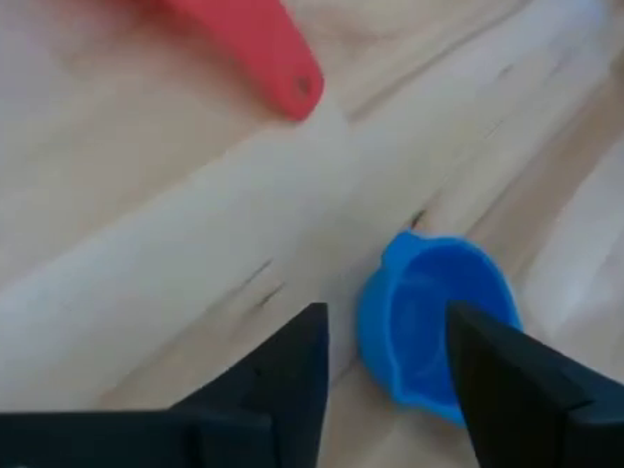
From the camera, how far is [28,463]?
0.124 feet

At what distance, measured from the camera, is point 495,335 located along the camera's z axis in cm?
8.2

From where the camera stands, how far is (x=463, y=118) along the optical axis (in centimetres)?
24.2

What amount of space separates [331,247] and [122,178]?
8.3 centimetres

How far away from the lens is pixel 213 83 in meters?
0.18

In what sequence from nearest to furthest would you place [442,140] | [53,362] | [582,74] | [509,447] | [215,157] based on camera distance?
[509,447] < [53,362] < [215,157] < [442,140] < [582,74]

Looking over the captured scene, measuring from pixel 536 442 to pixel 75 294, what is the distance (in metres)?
0.14

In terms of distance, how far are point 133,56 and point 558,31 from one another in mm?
279

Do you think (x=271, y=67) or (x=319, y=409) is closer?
(x=319, y=409)

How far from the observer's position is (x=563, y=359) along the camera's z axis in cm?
7.1

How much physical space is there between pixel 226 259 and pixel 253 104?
0.214ft

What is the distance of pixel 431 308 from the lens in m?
0.20

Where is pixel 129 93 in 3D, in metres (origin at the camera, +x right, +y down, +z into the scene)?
(-0.065, -0.050, 0.168)

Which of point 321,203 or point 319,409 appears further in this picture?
point 321,203

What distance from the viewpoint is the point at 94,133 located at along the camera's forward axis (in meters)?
0.16

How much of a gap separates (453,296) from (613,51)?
0.27 meters

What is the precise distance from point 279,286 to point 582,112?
25.1 cm

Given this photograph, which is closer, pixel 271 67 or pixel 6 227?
pixel 6 227

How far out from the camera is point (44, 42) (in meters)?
0.16

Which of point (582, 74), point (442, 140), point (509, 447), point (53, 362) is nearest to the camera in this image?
point (509, 447)

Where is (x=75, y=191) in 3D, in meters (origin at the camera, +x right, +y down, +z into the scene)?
(-0.077, -0.014, 0.154)

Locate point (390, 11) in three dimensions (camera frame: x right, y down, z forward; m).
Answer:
(0.041, -0.114, 0.232)

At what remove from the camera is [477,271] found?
7.41 inches
